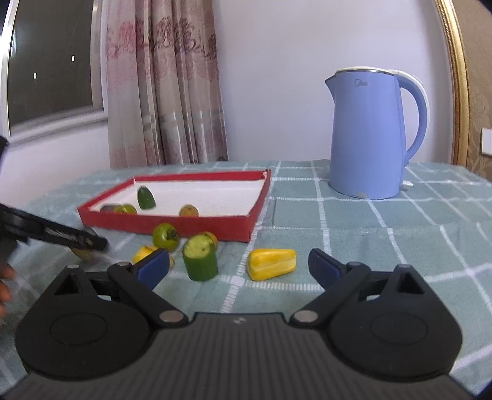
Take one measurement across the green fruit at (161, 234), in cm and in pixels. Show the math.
True size: about 3.4 cm
Edges: (152, 231), (179, 241)
Size in pixels = sqrt((179 - 152)^2 + (241 - 231)^2) = 29 px
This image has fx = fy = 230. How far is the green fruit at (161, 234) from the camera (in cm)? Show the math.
Distance from the camera = focal length * true size / size in pixels = 230 * 3.4 / 29 = 27.0 cm
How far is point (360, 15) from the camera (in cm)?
73.9
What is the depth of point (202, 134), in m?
1.207
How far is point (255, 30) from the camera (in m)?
1.069
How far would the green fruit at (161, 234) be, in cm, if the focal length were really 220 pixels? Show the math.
Distance from the camera = focal length * true size / size in pixels = 220 * 3.4 / 29 = 25.8 cm
